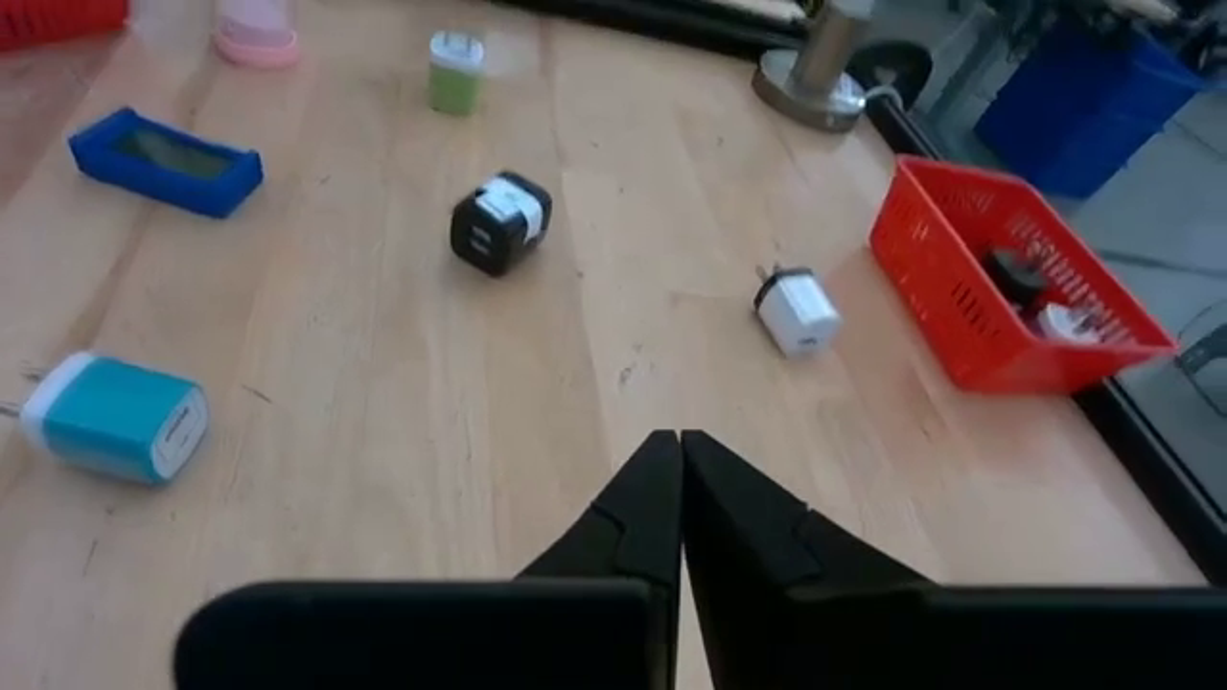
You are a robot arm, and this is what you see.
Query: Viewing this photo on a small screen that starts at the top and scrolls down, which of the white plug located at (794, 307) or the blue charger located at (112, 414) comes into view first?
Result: the white plug
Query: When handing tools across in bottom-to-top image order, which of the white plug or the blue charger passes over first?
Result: the blue charger
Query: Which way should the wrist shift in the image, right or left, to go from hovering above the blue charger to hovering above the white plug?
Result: right
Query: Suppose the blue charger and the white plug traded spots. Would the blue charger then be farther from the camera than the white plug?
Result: yes
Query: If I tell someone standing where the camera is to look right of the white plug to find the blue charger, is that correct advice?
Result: no
